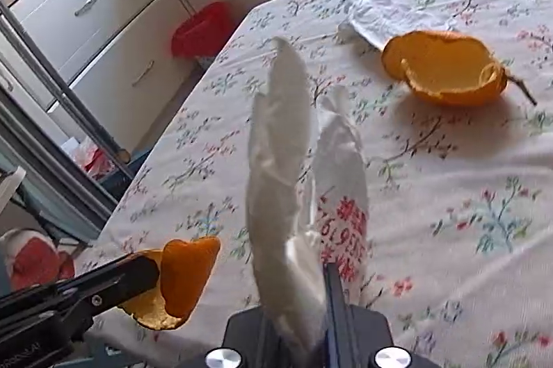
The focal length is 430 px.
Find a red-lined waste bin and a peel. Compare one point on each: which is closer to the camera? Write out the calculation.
Red-lined waste bin: pixel (204, 28), depth ≈ 144.4 cm
Peel: pixel (180, 282), depth ≈ 19.2 cm
Comparison: 19.2 < 144.4
Closer to the camera: peel
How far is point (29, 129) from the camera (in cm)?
63.1
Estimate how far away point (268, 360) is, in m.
0.083
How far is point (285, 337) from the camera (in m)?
0.091
